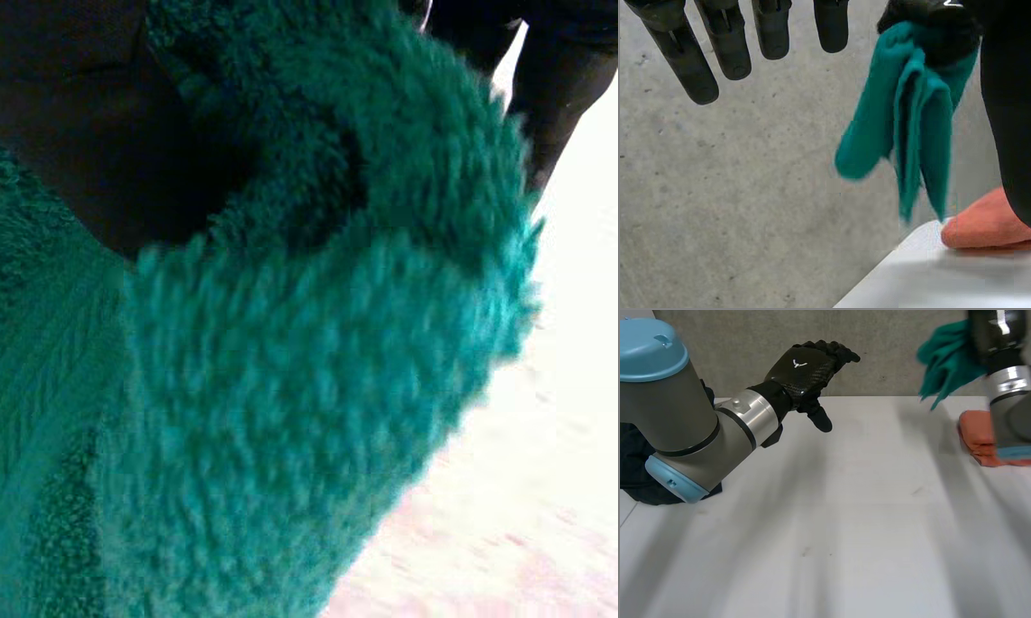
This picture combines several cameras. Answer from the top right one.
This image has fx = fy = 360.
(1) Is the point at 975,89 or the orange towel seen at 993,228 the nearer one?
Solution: It looks like the orange towel seen at 993,228 is nearer.
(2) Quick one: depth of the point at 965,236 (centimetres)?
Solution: The point at 965,236 sits about 59.8 centimetres away.
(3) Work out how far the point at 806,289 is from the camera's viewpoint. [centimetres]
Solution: I'd say 67.7 centimetres.
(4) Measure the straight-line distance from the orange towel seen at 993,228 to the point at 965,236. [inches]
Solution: 2.5 inches or so.
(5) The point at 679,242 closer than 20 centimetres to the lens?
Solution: No
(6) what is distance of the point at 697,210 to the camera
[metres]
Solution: About 0.601 metres from the camera.
